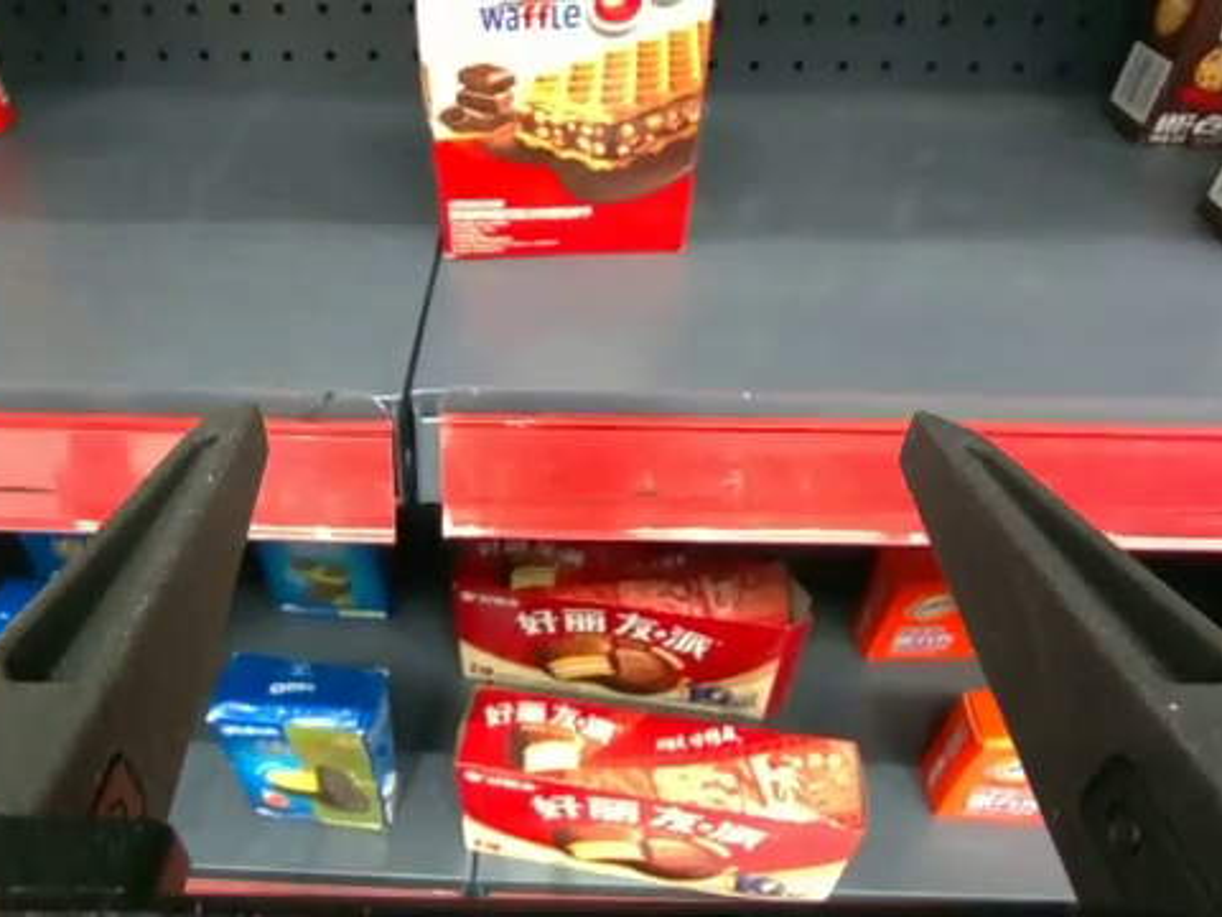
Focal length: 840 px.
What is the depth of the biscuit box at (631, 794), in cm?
44.9
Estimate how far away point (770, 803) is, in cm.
44.9
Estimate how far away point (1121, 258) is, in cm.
31.5
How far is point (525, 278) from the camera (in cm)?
30.2
